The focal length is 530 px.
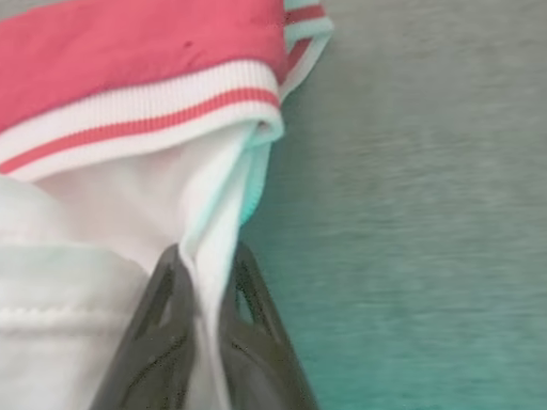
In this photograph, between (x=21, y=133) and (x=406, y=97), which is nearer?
(x=21, y=133)

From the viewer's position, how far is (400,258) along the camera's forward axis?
121 mm

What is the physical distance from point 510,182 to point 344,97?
0.045 meters

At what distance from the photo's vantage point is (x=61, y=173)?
0.362 feet

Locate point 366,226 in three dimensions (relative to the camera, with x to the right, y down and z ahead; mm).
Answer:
(21, 5, 125)

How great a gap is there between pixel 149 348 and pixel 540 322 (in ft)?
0.266

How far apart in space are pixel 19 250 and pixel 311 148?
0.074m

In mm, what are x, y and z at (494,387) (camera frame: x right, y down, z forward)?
(42, 36, 108)

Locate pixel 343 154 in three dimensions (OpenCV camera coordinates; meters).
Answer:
(0.017, -0.013, 0.135)

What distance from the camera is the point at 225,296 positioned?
0.089 metres

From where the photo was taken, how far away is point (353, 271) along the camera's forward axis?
12.0cm

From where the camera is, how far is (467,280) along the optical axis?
11.8cm

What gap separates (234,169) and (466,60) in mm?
78

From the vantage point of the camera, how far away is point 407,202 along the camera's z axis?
0.419ft

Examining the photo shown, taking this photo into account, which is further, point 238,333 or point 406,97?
point 406,97

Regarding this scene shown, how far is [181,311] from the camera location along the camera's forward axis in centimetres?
8.4

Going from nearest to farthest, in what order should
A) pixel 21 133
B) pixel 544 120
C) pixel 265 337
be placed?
pixel 265 337 < pixel 21 133 < pixel 544 120

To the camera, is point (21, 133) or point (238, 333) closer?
point (238, 333)

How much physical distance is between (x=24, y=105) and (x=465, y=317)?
4.46 inches

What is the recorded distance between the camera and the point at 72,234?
0.348ft

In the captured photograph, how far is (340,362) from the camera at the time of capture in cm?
11.1

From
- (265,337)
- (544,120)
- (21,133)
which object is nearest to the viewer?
(265,337)
